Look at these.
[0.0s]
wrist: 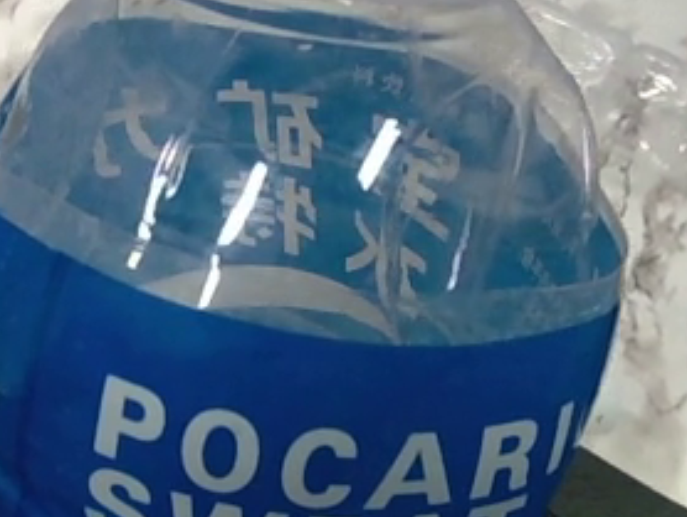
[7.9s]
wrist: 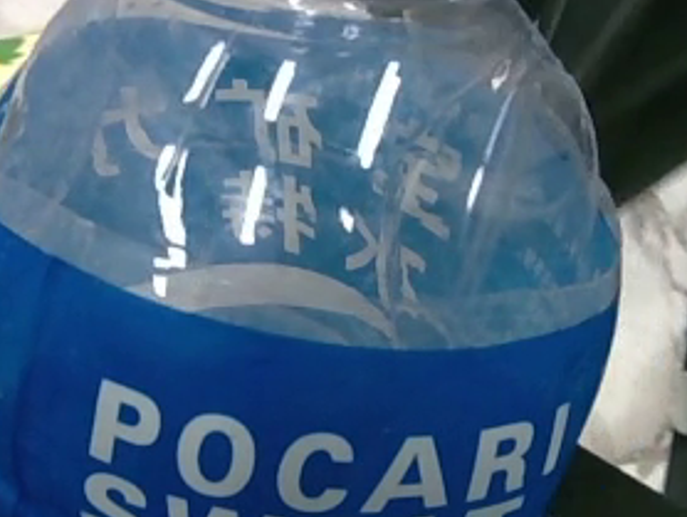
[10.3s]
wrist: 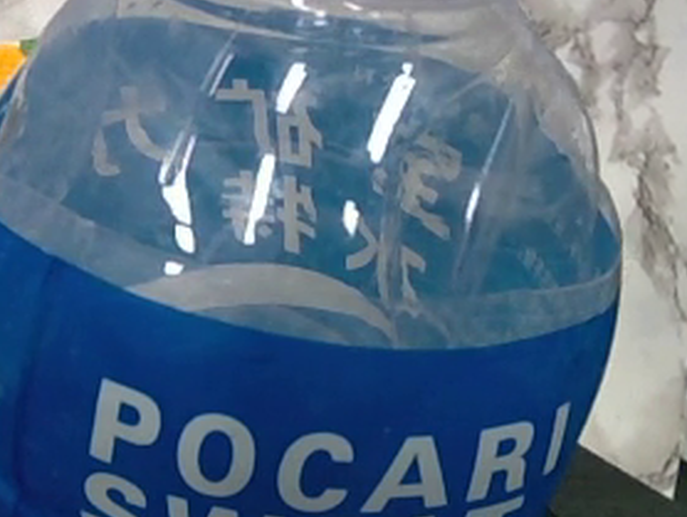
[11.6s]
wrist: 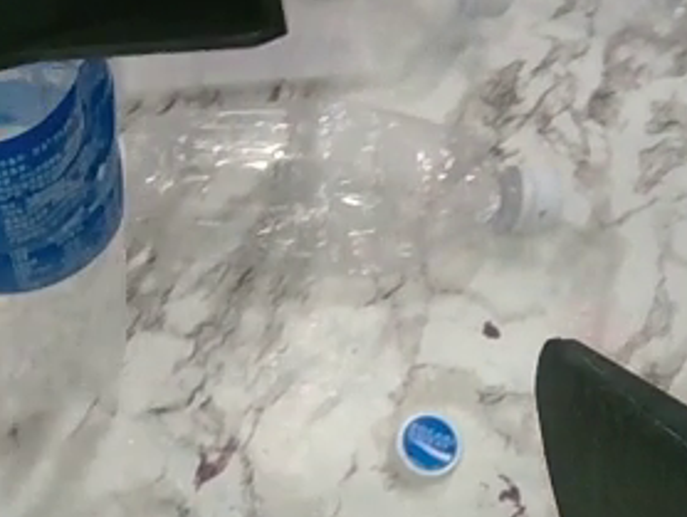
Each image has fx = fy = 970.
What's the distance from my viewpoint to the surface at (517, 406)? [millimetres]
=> 459
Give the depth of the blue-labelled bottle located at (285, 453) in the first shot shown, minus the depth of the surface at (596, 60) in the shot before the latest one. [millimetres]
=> -567
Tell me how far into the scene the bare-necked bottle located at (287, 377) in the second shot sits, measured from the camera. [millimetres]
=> 62
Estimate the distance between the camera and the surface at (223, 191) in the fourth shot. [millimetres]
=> 492
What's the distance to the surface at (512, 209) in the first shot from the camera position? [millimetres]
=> 72
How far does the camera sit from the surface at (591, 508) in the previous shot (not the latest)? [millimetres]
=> 85
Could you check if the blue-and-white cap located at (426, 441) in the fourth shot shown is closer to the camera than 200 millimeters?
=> No
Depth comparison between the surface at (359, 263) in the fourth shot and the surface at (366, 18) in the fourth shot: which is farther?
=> surface at (366, 18) in the fourth shot
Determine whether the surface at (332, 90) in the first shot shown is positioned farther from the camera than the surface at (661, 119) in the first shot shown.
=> No
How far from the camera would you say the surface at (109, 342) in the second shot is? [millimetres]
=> 62
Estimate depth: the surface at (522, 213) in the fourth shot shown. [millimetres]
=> 505
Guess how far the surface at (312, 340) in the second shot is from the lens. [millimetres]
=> 62
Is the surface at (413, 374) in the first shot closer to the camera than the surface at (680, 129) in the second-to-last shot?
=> Yes
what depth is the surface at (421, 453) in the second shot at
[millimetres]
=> 66
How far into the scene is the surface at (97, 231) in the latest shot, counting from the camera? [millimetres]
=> 263
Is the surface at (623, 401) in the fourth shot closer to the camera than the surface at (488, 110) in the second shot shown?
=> No
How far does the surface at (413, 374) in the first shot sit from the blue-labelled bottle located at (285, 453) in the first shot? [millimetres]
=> 10
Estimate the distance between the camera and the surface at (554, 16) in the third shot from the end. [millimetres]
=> 156
